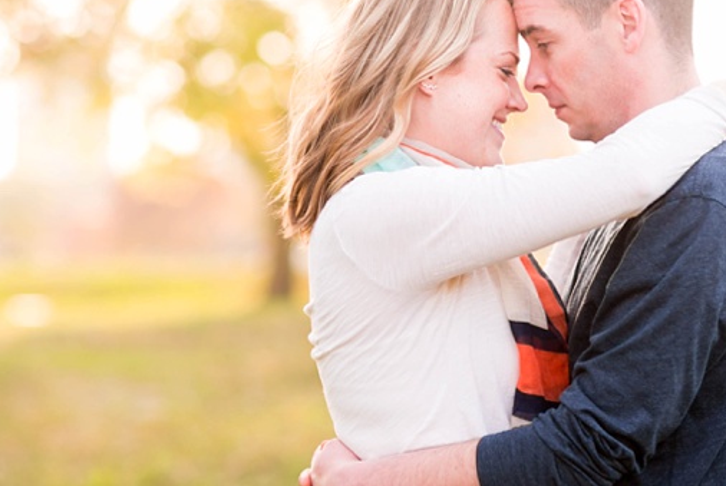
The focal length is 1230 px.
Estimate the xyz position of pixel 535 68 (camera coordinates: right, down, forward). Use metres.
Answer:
(0.37, -0.38, 2.65)

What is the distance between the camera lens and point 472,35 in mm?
2481

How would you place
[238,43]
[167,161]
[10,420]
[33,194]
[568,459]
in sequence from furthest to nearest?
[33,194]
[167,161]
[238,43]
[10,420]
[568,459]

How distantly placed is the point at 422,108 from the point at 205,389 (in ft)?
39.8

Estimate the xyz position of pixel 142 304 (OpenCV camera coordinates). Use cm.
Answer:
(-570, 160, 3178)

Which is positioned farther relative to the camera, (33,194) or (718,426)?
(33,194)

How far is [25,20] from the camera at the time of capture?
16.6 metres

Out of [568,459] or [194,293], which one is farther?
[194,293]

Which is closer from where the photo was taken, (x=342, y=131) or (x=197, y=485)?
(x=342, y=131)

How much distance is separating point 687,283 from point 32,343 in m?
16.3

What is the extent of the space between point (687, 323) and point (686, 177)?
10.9 inches

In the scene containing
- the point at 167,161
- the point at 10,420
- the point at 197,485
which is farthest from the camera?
the point at 167,161

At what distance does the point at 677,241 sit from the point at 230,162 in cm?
4611

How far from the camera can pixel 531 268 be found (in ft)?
8.37

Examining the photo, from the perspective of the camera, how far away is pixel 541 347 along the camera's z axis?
8.03ft

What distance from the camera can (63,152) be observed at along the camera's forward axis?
5529 centimetres

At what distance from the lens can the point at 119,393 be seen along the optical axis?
1412 cm

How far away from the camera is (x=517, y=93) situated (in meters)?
2.60

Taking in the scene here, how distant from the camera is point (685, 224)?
2.24m

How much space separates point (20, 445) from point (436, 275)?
9.91 metres

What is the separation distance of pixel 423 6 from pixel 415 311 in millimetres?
621

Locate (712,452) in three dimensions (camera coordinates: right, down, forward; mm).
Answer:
(654, 392, 2316)

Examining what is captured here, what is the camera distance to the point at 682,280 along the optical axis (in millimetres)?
2210
